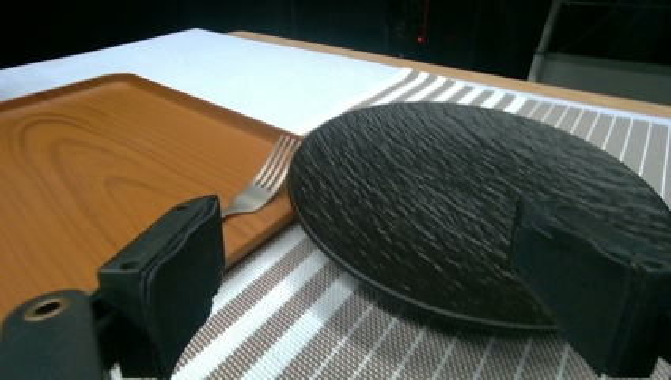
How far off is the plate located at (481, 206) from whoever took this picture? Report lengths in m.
0.205
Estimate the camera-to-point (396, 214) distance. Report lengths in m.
0.196
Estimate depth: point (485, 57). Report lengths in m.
1.695
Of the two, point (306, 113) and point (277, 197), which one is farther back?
point (306, 113)
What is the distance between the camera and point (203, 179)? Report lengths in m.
0.253
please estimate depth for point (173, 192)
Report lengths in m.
0.241
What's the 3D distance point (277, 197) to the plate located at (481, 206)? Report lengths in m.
0.129
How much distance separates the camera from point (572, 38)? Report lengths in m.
1.454
